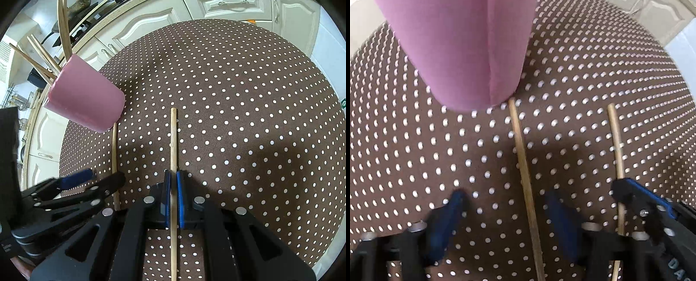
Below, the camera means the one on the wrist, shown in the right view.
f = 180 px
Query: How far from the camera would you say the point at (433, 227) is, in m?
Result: Roughly 0.072 metres
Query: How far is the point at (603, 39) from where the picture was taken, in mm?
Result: Roughly 162 millimetres
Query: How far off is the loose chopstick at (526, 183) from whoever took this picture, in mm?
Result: Roughly 117 millimetres
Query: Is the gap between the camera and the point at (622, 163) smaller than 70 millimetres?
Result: No
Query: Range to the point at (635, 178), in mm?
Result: Roughly 130 millimetres
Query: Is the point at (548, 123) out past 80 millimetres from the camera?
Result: Yes
